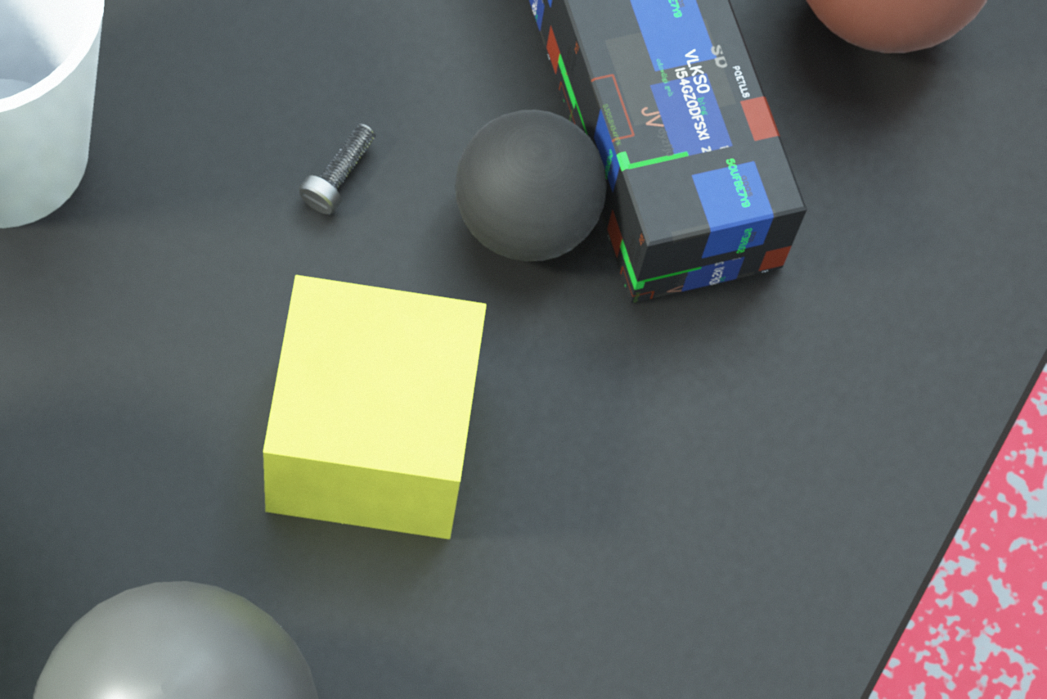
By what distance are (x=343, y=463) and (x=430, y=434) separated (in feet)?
0.07

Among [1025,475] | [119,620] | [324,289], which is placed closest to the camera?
[119,620]

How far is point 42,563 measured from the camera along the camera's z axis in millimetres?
616

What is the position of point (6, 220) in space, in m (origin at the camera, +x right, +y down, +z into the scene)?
(-0.136, -0.034, 0.646)

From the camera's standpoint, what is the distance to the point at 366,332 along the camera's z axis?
60.2cm

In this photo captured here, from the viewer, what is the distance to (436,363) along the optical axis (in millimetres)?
600

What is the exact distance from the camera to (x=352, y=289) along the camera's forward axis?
1.990ft

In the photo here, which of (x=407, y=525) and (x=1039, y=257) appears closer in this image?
(x=407, y=525)

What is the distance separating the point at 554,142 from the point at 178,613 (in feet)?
0.53

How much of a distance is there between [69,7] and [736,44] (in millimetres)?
174

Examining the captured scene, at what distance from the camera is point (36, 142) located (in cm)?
60.4

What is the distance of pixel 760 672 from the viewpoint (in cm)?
62.0

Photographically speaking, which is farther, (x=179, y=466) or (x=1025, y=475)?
(x=1025, y=475)

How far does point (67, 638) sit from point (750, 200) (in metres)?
0.21

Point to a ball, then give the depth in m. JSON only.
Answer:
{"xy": [530, 185], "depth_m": 0.627}

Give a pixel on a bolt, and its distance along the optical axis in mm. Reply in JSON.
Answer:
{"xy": [336, 173], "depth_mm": 657}

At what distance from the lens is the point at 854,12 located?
0.66 meters

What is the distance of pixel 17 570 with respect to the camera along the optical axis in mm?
615

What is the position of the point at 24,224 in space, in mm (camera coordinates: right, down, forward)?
(-132, -33, 652)
